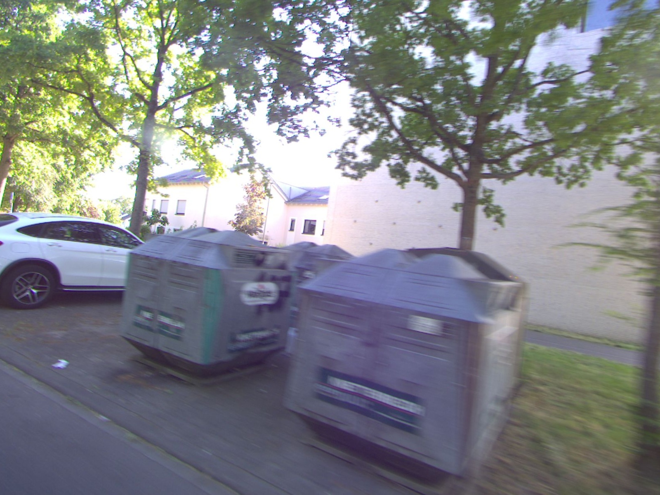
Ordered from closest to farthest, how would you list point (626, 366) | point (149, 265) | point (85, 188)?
1. point (149, 265)
2. point (626, 366)
3. point (85, 188)

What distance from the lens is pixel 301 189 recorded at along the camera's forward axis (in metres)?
46.5

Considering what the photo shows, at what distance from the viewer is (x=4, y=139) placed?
21162 mm

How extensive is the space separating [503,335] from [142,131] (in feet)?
50.5

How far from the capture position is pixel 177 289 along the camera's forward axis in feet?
14.3

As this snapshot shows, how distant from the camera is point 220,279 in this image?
4152mm

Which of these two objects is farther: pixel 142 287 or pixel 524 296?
pixel 524 296

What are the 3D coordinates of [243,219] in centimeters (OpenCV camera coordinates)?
(-777, -240, 3686)

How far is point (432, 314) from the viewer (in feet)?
8.85

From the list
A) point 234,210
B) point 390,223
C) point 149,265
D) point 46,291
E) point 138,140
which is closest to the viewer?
point 149,265

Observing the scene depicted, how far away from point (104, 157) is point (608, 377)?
79.8 ft

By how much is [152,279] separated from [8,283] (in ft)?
12.2

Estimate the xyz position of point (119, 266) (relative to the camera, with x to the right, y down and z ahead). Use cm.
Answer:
(-417, 37, 815)

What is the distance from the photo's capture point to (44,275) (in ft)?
23.0

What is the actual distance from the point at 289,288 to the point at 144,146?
39.7ft

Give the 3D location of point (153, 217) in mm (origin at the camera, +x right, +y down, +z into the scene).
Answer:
(-17148, -2793, 39936)

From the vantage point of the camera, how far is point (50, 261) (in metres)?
7.02

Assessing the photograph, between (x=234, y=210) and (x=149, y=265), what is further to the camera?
(x=234, y=210)

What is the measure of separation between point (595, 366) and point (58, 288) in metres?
9.89

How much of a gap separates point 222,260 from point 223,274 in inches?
6.4

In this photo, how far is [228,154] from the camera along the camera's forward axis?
16289mm

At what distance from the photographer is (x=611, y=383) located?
6.28 meters
